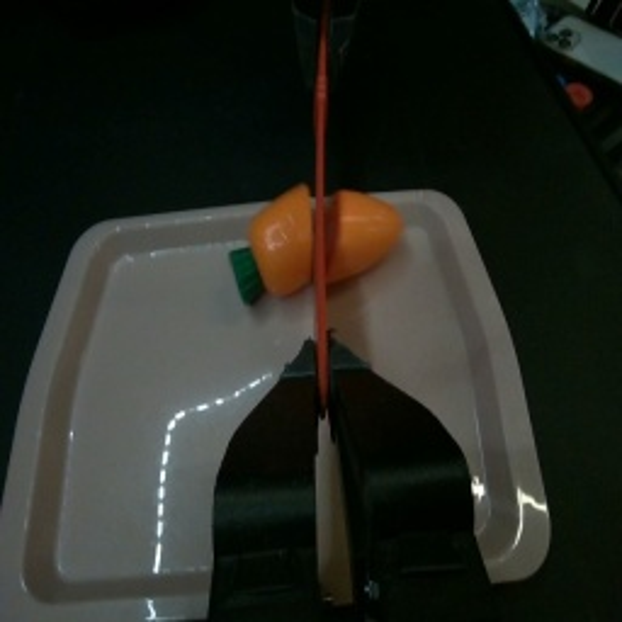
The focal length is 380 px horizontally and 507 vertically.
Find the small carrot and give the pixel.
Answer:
(363,232)

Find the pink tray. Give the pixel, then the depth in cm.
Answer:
(100, 368), 19.1 cm

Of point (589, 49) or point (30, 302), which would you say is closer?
point (30, 302)

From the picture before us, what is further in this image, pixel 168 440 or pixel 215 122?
pixel 215 122

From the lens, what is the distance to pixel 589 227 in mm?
223

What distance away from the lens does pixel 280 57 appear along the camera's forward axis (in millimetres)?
309

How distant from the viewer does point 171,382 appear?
0.615 feet

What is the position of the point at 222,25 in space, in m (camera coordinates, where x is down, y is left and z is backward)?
(-0.189, 0.078, -0.330)

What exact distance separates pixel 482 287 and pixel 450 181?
7.5 cm

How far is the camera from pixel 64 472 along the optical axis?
0.556ft

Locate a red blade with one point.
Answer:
(317, 125)

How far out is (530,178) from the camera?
0.24 metres

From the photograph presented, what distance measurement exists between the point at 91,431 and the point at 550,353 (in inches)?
8.95

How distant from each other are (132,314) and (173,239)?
39 mm

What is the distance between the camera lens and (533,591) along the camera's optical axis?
0.15 meters

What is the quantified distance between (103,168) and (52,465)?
158mm

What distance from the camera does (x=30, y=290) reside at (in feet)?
0.72

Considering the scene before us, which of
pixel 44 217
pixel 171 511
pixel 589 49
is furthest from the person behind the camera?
pixel 589 49

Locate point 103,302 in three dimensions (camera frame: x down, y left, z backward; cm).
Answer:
(-0.4, 11.3, -20.5)

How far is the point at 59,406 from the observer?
0.17m
